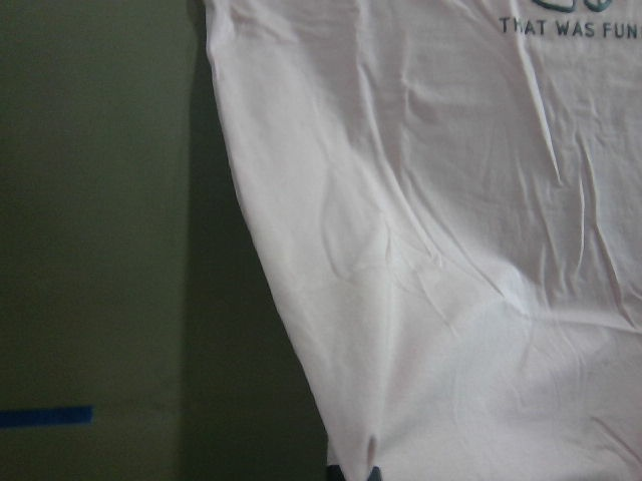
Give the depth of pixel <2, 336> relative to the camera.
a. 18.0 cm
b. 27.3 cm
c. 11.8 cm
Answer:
b
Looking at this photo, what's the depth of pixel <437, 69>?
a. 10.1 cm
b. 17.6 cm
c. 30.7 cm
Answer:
c
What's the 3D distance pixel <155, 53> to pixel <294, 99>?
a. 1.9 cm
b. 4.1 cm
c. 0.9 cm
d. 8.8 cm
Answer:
d
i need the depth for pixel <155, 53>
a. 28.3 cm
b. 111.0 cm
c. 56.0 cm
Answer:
a
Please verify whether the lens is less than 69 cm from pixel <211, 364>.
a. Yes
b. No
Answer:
a
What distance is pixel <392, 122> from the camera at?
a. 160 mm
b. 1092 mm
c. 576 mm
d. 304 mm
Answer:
d
